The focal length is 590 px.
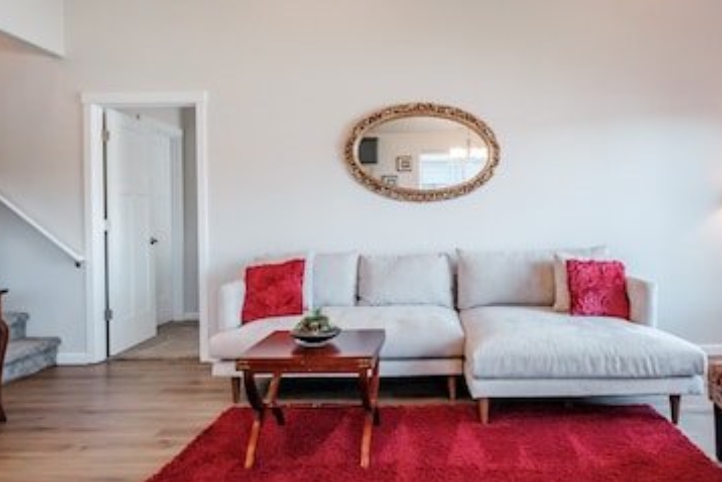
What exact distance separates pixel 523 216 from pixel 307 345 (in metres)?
2.32

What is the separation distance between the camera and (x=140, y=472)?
278 cm

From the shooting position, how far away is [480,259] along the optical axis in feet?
13.8

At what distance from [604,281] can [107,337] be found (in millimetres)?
3822

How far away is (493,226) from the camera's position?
450cm

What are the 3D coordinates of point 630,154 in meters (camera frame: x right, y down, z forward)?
(2.08, -0.67, 4.34)

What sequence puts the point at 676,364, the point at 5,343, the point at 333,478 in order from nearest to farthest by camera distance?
the point at 333,478 → the point at 676,364 → the point at 5,343

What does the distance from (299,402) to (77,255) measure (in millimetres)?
2338

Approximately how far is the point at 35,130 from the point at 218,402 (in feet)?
8.89

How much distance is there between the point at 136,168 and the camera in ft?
18.3

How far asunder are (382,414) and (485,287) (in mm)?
1275

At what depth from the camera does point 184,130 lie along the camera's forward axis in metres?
7.03

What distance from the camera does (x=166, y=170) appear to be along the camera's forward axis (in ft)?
21.6

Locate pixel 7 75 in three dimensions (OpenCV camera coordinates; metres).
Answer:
(-2.69, -1.28, 4.89)

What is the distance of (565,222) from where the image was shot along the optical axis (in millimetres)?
4418

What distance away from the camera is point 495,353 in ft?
10.2

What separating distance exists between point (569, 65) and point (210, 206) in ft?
9.76

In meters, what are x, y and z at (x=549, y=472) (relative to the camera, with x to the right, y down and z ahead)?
(0.81, 0.99, 2.49)

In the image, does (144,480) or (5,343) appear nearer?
(144,480)

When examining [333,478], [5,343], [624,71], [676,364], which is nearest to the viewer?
[333,478]

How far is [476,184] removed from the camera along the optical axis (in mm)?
4455

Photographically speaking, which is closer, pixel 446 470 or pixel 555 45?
pixel 446 470

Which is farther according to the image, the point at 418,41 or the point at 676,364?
the point at 418,41
